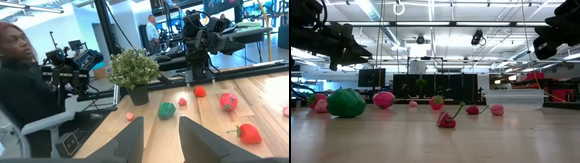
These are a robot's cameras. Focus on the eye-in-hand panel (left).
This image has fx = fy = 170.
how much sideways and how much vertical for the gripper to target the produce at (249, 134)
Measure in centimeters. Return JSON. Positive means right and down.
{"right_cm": 19.2, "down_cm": 13.6}
